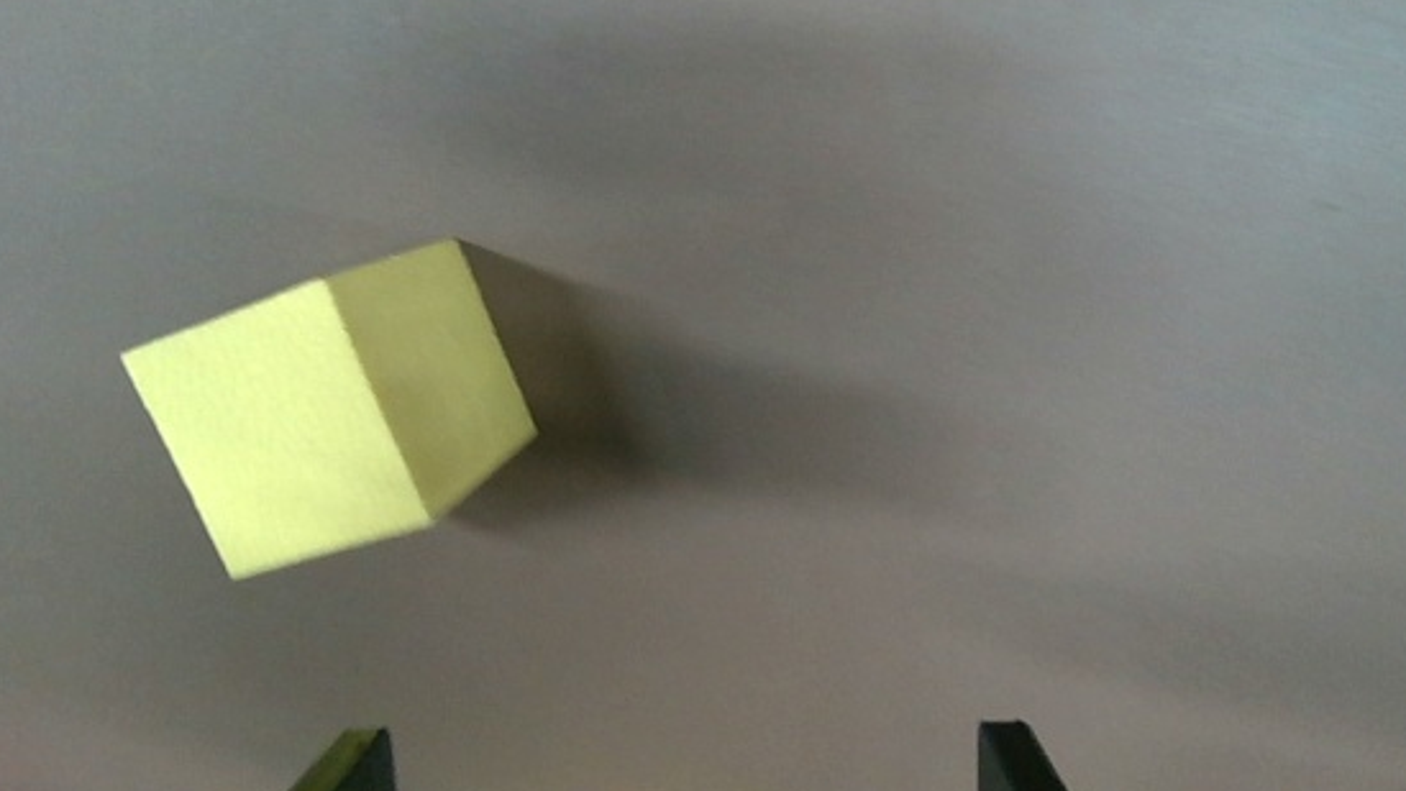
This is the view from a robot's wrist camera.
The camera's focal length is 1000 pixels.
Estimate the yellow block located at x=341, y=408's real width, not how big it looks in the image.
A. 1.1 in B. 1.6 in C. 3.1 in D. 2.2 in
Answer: D
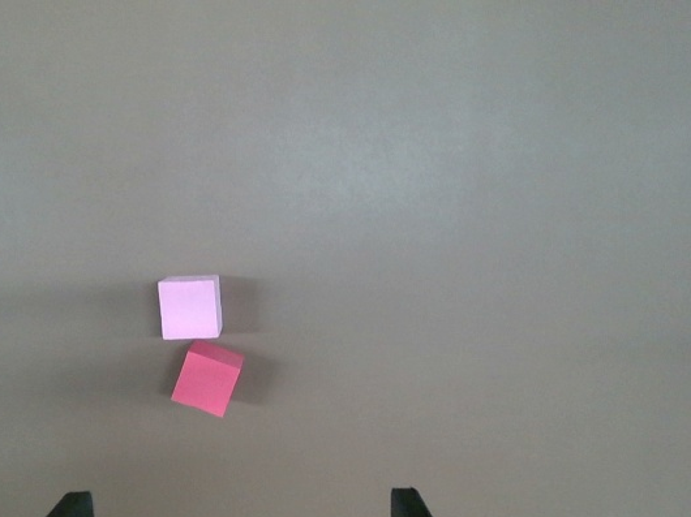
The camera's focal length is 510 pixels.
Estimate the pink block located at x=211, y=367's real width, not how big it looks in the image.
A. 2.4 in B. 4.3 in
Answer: A
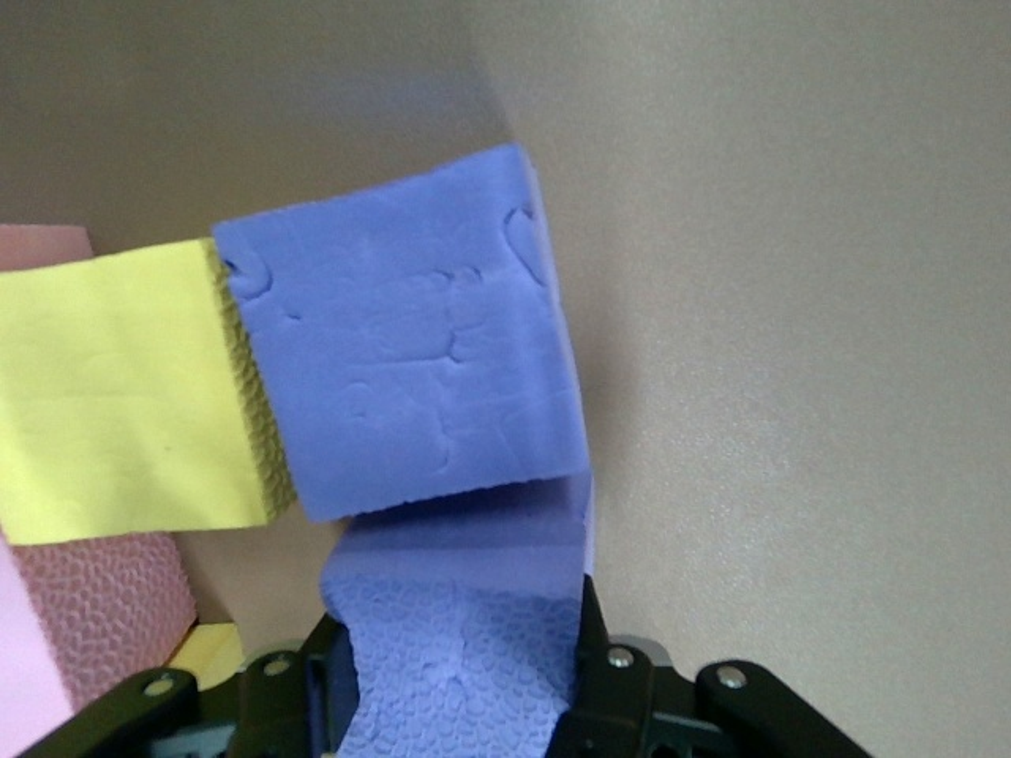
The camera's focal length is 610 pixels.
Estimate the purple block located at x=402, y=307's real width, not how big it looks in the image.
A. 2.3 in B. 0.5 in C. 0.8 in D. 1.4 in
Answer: A
